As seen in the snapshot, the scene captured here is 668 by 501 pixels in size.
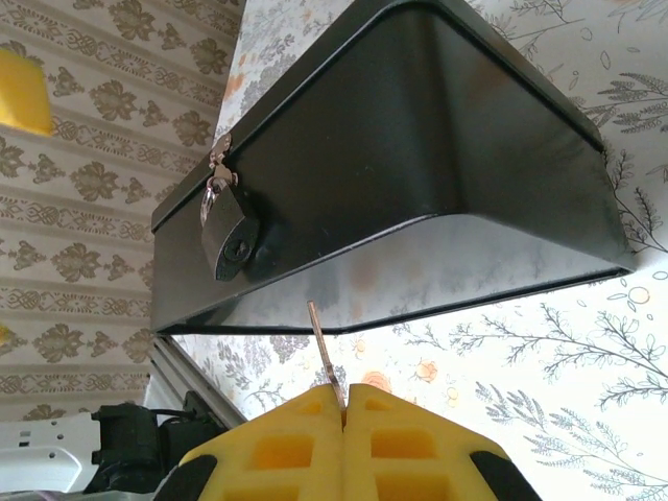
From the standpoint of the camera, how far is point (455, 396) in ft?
0.93

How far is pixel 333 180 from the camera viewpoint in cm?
13.5

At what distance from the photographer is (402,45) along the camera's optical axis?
121 mm

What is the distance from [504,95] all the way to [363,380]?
0.883 feet

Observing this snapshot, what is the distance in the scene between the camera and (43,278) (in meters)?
0.66

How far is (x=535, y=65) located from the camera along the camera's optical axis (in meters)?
0.28

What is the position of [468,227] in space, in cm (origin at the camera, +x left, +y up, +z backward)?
(-3.7, 0.7, -11.6)

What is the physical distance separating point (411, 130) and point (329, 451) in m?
0.08

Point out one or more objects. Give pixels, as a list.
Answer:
- key (323, 350)

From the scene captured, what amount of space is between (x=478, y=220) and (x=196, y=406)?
56.6cm

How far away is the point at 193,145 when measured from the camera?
0.78 m

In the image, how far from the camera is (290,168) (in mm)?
156

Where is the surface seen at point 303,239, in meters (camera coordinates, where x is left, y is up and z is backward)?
(0.012, 0.004, -0.144)

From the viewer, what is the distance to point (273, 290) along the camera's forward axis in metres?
0.17

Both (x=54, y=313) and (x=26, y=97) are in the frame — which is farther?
(x=54, y=313)

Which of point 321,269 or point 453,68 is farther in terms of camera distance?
point 321,269

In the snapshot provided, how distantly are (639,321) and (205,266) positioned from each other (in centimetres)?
22.5

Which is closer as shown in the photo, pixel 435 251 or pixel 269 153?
pixel 435 251
